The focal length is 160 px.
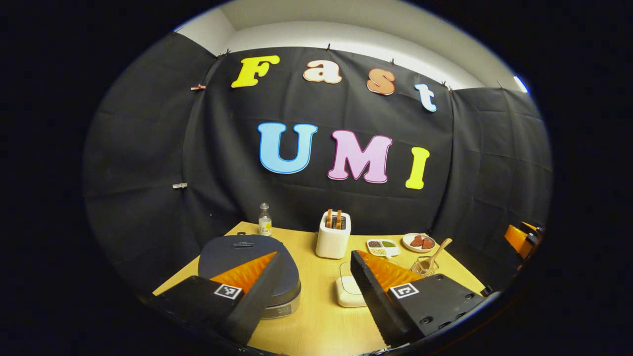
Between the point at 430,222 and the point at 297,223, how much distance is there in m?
0.911

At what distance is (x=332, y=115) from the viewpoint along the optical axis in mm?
790

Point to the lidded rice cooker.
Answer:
[237,254]

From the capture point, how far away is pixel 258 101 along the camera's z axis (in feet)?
2.526

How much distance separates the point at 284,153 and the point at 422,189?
34.08 inches

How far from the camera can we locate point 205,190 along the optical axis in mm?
777

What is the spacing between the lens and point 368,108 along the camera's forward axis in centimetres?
78.1

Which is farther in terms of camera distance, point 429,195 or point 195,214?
point 429,195

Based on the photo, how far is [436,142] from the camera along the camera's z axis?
78.3cm

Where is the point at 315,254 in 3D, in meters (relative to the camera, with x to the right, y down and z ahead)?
(-0.002, 0.353, 0.598)

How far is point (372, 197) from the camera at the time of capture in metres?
0.838

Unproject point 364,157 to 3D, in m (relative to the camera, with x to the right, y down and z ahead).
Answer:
(0.262, -0.140, 0.816)

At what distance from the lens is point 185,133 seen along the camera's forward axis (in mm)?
687

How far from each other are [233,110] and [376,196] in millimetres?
1020

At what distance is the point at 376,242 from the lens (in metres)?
0.691

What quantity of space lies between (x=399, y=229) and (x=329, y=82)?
3.658 feet

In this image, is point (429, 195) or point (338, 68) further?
point (429, 195)
